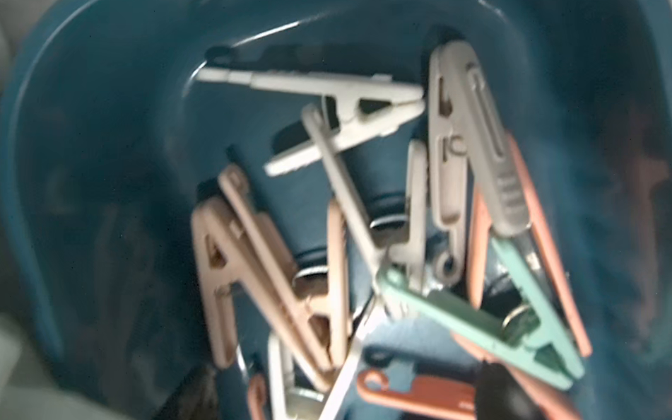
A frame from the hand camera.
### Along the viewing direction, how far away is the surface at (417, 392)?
I'd estimate 0.190 m.

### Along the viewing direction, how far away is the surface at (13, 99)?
I'd estimate 0.115 m.

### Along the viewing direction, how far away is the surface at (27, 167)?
I'd estimate 0.125 m.

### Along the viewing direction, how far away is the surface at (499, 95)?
I'd estimate 0.153 m.

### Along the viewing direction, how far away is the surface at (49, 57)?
I'd estimate 0.113 m.

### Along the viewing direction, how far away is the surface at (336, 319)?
I'd estimate 0.175 m.

